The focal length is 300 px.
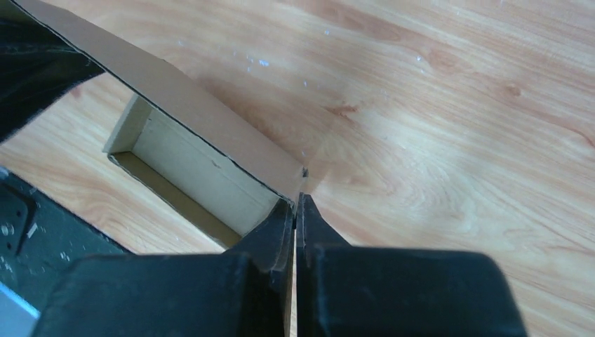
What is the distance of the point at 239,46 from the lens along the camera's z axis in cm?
24.3

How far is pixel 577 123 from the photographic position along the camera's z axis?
18.7 centimetres

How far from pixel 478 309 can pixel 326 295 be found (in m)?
0.015

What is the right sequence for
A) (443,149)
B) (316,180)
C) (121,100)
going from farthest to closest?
(121,100) → (316,180) → (443,149)

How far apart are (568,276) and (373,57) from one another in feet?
0.640

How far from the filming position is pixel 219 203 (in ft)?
0.820

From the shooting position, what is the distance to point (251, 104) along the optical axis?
245mm

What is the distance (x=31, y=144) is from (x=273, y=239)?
1.160 ft

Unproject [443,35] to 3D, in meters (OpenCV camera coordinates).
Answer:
(0.101, -0.090, 0.204)

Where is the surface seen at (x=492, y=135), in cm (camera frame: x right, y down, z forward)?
(13.3, -2.1, 20.0)

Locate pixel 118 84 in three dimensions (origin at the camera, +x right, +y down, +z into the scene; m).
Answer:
(-0.164, -0.077, 0.279)

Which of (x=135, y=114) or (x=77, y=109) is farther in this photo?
(x=77, y=109)

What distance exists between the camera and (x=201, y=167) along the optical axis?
0.249 meters

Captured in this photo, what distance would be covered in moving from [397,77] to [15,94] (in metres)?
0.216

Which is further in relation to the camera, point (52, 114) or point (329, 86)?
point (52, 114)

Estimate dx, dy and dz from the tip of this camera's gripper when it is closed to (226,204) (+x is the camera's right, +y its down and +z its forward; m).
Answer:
(-0.050, 0.013, 0.099)

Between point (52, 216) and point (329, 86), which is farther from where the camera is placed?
point (52, 216)

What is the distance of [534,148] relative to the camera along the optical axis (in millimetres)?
195

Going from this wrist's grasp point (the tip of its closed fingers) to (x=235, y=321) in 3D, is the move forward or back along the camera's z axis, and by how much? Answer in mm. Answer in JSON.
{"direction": "back", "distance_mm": 117}

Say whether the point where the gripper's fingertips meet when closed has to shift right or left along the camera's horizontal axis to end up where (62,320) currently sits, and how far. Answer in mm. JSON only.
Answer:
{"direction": "left", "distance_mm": 17}

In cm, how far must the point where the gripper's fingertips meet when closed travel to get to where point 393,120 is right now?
11.5

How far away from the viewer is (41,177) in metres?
0.313

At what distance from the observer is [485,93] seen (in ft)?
0.655

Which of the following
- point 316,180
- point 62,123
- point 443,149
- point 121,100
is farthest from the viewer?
point 62,123

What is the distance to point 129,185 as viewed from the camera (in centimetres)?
28.3

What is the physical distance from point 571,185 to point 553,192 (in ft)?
0.033
